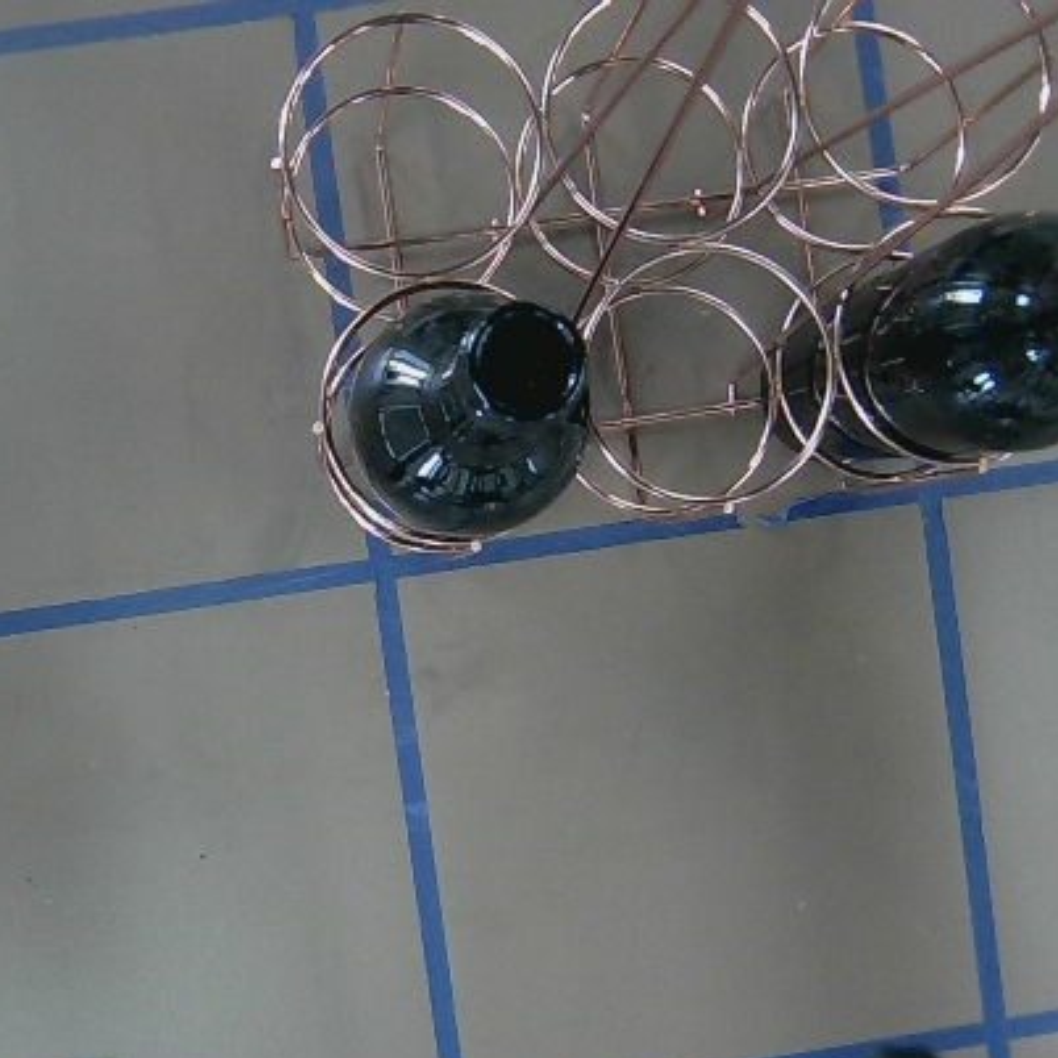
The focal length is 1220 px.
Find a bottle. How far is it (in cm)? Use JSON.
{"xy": [469, 393], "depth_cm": 26.5}
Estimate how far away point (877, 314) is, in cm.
40.2
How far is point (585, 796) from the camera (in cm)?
52.5
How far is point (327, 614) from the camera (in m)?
0.517
